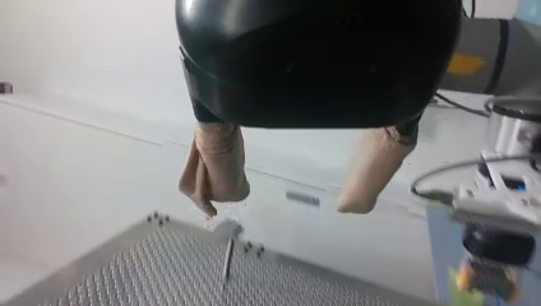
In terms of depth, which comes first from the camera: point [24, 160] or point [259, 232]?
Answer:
point [259, 232]
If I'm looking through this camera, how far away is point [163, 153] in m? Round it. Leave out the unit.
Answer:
1.4
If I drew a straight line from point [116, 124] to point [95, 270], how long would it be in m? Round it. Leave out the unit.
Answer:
1.0
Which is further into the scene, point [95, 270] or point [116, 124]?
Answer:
point [116, 124]
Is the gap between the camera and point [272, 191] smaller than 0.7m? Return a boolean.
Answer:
False
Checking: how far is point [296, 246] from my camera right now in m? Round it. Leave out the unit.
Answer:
1.3
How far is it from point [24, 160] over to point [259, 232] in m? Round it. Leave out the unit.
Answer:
1.1
